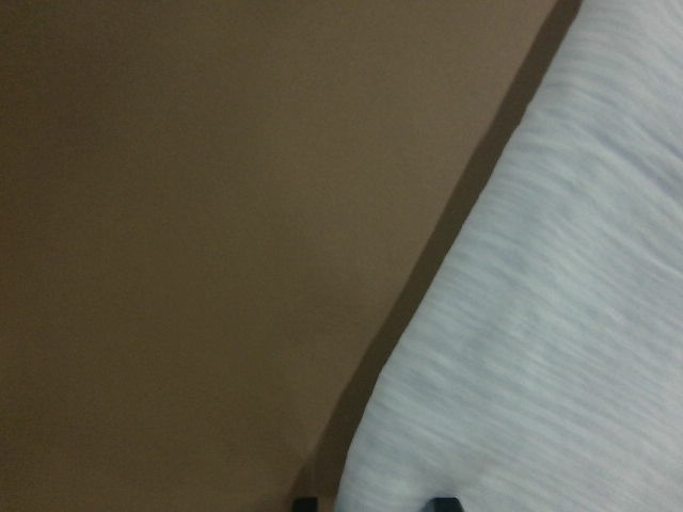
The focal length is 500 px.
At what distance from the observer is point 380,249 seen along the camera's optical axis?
0.161 m

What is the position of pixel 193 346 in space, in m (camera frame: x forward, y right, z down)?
(0.155, -0.046, 0.027)

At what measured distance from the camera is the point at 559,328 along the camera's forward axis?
0.161 m

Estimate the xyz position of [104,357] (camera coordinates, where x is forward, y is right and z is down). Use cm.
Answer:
(15.2, -7.3, 3.0)

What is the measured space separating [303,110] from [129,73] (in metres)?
0.055

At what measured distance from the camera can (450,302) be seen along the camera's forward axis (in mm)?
157

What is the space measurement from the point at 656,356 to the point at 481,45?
0.120 metres

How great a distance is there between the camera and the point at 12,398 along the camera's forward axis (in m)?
0.150

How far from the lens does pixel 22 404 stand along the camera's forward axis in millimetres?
150

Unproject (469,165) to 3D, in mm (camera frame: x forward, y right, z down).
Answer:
(165, 42, -31)

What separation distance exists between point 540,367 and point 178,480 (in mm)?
119

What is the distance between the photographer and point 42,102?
153 mm

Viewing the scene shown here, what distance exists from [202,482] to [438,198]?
0.117 m

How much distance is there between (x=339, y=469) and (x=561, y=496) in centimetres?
7.2

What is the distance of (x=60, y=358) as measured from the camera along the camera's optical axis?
151mm

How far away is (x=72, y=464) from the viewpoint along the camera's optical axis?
151 millimetres

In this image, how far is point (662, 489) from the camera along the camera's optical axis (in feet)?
0.540
